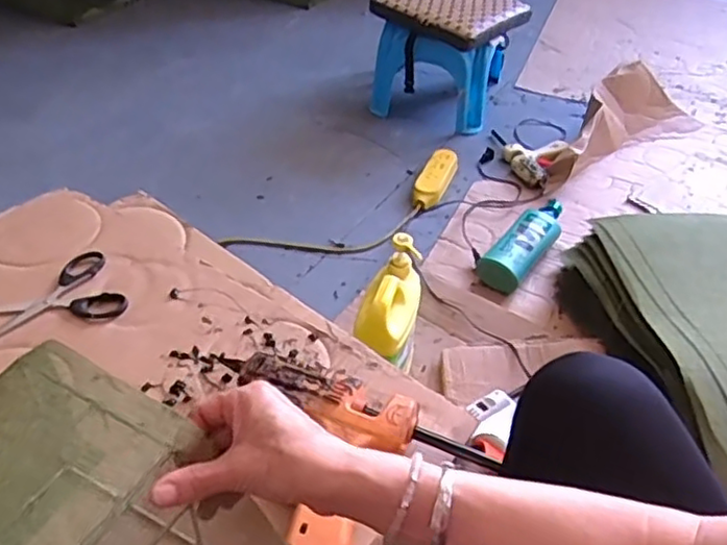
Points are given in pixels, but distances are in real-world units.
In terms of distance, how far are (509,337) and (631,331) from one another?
203 mm

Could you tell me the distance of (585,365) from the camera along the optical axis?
1.742ft

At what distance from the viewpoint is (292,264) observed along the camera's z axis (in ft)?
4.162

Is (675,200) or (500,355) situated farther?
(675,200)

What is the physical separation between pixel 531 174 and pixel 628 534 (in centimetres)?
115.3

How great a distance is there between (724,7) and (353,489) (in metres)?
2.511

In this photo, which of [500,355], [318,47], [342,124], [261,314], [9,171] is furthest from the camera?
[318,47]

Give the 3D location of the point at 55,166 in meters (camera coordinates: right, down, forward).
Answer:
(-0.598, -0.210, 1.398)

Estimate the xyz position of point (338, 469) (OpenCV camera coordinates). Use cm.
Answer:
(-1.4, 11.5, 41.3)

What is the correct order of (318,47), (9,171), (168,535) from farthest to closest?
(318,47), (9,171), (168,535)

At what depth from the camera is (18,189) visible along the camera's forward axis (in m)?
1.377

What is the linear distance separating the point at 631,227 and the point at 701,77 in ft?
3.349

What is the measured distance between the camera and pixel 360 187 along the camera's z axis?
1.463 meters

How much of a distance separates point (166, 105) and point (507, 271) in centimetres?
87.0

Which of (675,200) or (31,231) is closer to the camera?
(31,231)

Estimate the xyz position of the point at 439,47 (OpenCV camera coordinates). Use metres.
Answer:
(0.168, -0.496, 1.485)

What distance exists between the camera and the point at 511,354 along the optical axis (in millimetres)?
1084

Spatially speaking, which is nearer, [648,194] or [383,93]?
[648,194]

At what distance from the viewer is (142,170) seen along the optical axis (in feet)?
4.582

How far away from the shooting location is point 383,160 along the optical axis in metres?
1.520

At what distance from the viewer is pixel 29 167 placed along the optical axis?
1404 mm

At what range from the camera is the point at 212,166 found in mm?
1468

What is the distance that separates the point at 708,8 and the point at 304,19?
4.671 ft
